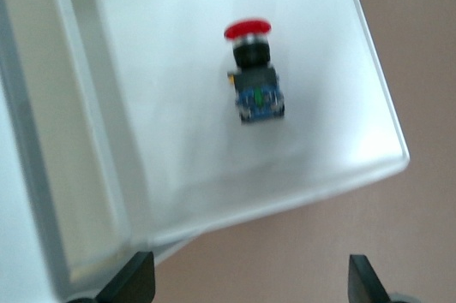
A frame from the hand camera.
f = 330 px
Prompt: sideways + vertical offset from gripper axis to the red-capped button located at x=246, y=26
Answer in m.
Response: It's 0.012 meters left and 0.137 meters up.

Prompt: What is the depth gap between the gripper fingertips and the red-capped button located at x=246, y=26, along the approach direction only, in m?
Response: Around 0.111 meters forward.

